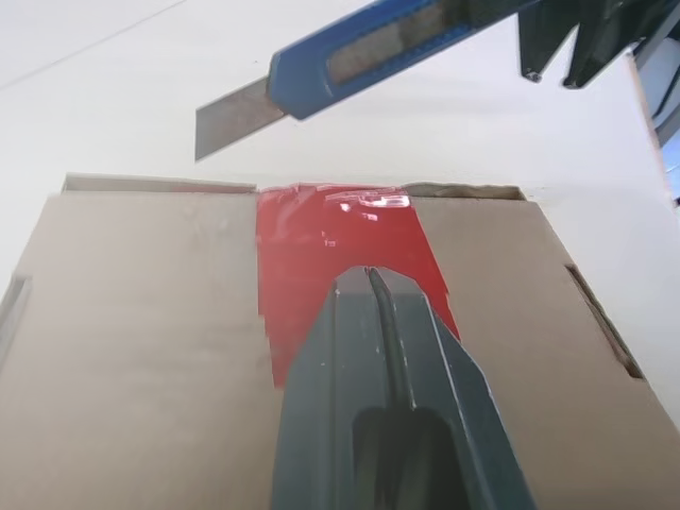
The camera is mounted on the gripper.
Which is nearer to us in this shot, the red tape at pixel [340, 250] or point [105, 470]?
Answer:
Point [105, 470].
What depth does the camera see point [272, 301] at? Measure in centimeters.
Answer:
9.8 cm.
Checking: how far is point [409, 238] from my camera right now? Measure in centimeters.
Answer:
11.3 cm.
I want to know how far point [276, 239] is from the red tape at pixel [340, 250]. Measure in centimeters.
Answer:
1.7 cm.
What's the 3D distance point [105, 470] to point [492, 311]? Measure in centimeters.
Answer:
9.3 cm.
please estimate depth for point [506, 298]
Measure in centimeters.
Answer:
11.2 cm.
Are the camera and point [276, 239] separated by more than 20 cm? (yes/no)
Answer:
No.
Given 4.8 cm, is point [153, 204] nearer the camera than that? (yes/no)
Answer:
No.
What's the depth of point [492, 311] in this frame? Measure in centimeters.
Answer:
11.0 cm.
